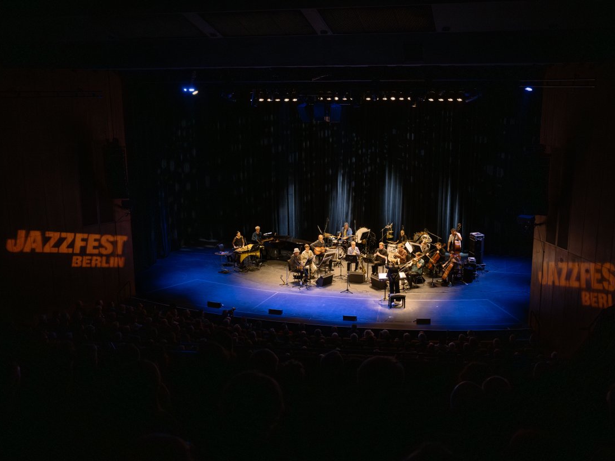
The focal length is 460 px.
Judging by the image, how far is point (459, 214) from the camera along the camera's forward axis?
60.4ft

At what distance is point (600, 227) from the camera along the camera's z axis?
8.02m

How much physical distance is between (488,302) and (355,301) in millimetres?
3499

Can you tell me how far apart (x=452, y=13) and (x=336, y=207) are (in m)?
14.0

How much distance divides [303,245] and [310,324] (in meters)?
6.71

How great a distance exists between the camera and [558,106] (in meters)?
9.77

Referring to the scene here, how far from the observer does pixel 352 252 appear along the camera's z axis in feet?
46.8

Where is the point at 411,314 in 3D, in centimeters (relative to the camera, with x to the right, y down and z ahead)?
(253, 204, 1126)

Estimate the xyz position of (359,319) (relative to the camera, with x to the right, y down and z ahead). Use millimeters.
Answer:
(1219, 2088, 10835)

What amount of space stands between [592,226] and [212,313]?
8.32 metres

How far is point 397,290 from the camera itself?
1238 centimetres

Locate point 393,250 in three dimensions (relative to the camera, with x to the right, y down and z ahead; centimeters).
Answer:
(264, 62, 1413)

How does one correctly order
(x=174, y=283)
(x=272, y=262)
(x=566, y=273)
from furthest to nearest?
(x=272, y=262)
(x=174, y=283)
(x=566, y=273)

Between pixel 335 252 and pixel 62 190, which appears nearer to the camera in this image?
pixel 62 190

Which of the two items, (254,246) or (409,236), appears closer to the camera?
(254,246)

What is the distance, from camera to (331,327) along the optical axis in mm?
10020

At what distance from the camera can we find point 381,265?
14248 mm

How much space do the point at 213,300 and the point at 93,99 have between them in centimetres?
587

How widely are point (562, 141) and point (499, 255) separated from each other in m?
9.29

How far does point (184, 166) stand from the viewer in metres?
19.3

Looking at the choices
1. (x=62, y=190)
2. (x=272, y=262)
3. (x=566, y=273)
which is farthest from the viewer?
(x=272, y=262)

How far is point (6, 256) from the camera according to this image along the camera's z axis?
32.6 feet

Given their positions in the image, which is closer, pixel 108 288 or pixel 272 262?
pixel 108 288
